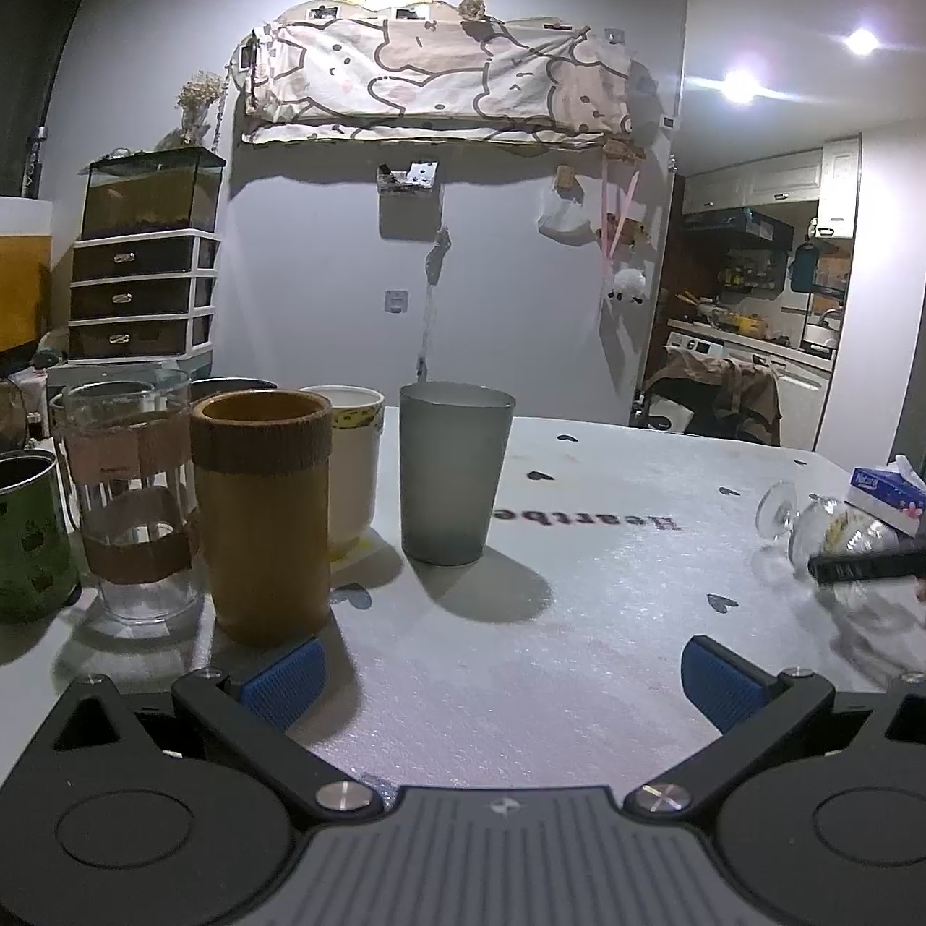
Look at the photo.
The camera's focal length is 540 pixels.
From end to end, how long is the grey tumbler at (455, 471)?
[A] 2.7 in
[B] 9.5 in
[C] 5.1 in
[C] 5.1 in
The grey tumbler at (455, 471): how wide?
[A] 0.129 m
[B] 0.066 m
[B] 0.066 m
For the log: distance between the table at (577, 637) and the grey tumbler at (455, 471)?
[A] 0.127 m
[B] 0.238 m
[A] 0.127 m
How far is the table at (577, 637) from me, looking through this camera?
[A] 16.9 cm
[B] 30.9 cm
[B] 30.9 cm
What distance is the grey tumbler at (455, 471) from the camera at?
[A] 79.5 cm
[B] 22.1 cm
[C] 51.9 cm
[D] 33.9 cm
[D] 33.9 cm
